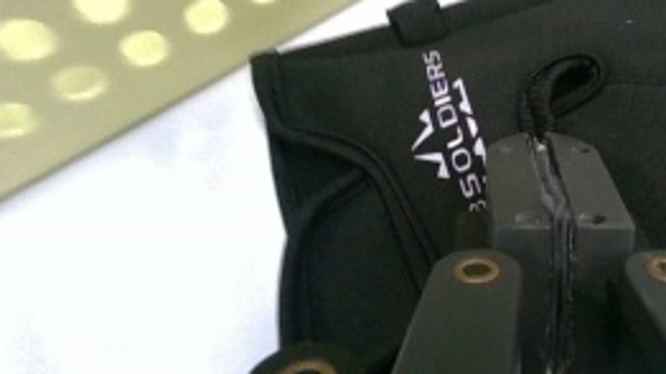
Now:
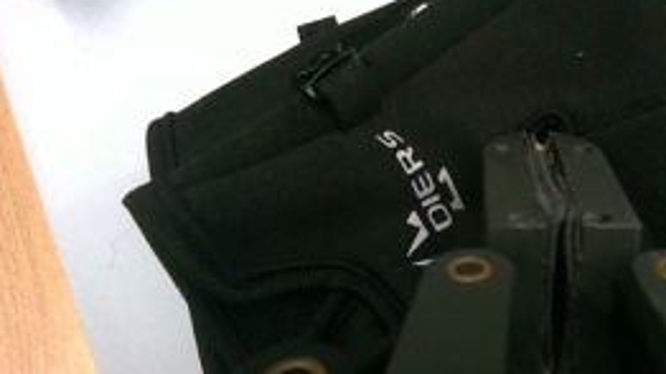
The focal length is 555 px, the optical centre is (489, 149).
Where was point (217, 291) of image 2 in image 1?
moved
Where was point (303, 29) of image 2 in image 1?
out of view
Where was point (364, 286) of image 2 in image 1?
moved
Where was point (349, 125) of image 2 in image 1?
moved
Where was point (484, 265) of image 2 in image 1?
on the gripper
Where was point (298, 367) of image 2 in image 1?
on the gripper
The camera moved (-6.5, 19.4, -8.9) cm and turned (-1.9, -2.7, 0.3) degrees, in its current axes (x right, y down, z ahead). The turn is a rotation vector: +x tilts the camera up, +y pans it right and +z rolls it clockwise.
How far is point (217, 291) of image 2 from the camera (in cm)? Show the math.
Same point in image 1: it moved, so can't triangulate
Depth ≈ 9.4 cm
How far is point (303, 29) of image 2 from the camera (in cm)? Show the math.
Same point in image 1: out of view, so can't triangulate
Depth ≈ 15.6 cm
